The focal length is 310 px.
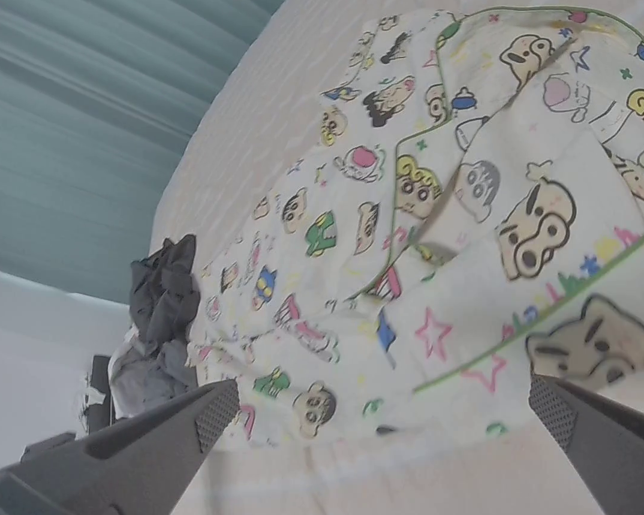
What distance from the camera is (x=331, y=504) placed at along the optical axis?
0.22 metres

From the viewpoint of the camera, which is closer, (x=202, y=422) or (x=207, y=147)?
(x=202, y=422)

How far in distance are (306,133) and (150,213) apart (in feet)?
6.09

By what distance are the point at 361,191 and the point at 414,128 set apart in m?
0.08

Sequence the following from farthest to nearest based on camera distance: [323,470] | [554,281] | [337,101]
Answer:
[337,101], [323,470], [554,281]

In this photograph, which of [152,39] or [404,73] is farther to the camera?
[152,39]

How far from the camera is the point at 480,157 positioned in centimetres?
18.4

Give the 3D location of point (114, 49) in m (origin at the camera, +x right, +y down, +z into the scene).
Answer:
(-1.035, -0.943, 1.169)

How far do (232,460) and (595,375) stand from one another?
0.40m

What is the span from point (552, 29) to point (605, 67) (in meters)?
0.06

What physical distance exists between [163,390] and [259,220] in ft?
1.10

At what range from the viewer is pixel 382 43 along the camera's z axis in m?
0.32

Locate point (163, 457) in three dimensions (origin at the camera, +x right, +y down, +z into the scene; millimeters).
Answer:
(-38, 46, 63)

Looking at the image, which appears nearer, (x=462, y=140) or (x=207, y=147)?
(x=462, y=140)

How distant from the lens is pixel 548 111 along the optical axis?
155mm

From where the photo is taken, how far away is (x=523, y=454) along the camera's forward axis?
12.8 centimetres

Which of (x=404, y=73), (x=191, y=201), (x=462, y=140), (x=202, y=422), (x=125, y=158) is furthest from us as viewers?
(x=125, y=158)

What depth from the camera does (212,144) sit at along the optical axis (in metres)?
0.93

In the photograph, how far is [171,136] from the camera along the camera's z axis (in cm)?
158.2

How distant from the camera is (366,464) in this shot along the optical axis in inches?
8.17

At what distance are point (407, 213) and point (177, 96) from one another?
1.66 m

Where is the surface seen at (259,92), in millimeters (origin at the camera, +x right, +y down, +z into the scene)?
(-161, -392, 694)

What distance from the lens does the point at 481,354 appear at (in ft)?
0.47
